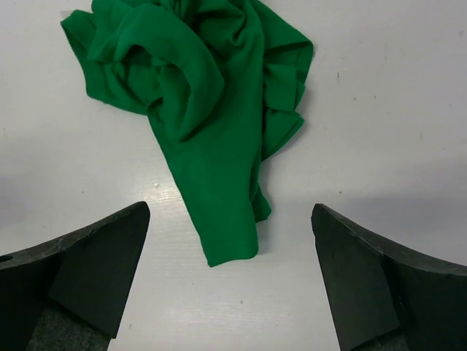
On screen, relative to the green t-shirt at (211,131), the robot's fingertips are lower.
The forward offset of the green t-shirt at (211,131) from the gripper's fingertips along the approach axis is 15.3 centimetres.
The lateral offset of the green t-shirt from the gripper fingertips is 2.6 centimetres left.
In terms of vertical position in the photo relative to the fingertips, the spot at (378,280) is further down.
